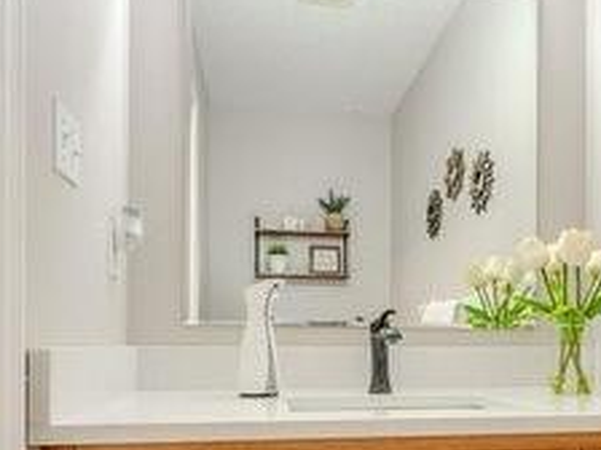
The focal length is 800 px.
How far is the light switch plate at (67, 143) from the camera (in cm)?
137.8
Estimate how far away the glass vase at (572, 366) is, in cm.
199.8
